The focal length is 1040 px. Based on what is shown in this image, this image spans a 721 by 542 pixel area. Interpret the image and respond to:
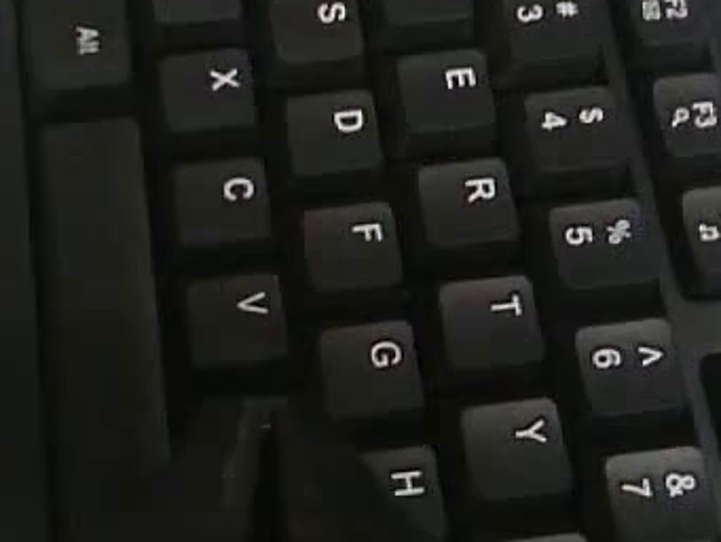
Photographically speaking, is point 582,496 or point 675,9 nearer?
point 582,496

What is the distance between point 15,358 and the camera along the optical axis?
0.157 m

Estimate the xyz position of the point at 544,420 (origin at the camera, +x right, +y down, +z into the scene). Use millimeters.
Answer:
(27, 22, 159)

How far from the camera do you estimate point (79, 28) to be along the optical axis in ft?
0.550

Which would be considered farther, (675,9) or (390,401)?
(675,9)

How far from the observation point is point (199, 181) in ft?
0.533

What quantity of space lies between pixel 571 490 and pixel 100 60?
0.324 feet

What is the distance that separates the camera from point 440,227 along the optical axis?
0.541 feet

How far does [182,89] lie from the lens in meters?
0.166

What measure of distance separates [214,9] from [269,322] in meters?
0.054

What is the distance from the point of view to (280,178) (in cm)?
16.6

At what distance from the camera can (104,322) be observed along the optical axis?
0.514 ft

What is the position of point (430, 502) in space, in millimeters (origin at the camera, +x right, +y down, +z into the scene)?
(10, 33, 154)

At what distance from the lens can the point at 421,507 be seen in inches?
6.07

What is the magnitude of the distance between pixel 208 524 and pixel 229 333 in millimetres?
74

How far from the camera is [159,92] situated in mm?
166

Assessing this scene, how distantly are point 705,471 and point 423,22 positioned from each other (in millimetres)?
81

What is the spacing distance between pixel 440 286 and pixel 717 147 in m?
0.051

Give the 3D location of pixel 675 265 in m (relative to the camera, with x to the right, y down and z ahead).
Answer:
(0.049, -0.001, 0.170)
